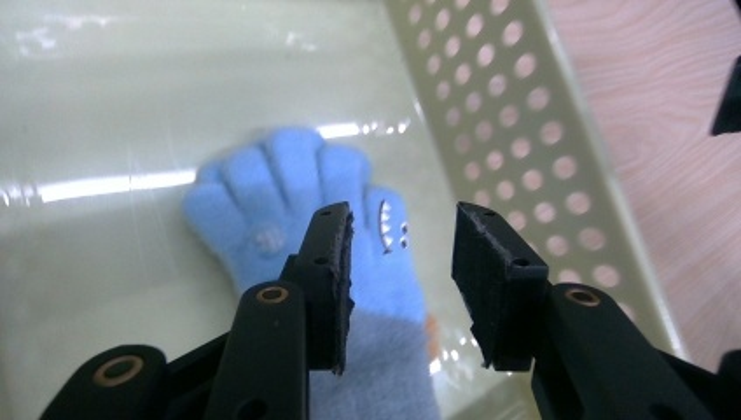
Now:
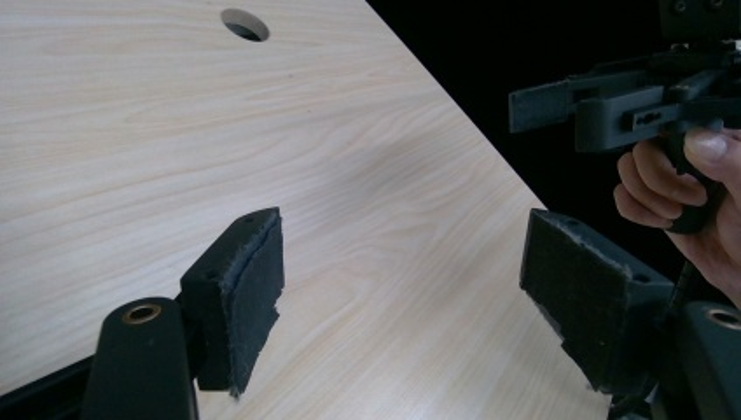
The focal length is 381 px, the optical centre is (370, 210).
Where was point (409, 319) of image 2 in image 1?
[674, 194]
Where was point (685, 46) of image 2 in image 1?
out of view
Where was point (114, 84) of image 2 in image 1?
out of view
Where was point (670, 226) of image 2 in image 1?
out of view
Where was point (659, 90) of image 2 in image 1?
out of view
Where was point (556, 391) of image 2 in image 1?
out of view
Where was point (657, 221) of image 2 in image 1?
out of view
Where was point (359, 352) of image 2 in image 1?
[637, 203]
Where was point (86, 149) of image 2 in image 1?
out of view
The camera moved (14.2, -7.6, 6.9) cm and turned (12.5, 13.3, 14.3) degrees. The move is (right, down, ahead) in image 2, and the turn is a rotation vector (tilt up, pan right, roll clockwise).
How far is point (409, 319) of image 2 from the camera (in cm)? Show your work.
Same point in image 1: (674, 194)
Lens distortion: small
Corrected for the turn = (674, 194) rotated by (-12.5, -13.3, -14.3) degrees = (548, 219)
Parallax in x = 548 − 409 = 139 px
Pixels from centre = 548 − 370 = 178 px
Depth = (focal length × move right − pixels from centre × move ahead) ÷ parallax = (381 × 14.2 − 178 × 6.9) ÷ 139 = (5410.2 − 1228.2) ÷ 139 = 4182 ÷ 139 = 30.1 cm
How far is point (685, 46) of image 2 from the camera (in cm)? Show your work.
Same point in image 1: out of view, so can't triangulate
Depth by eye ≈ 22.1 cm
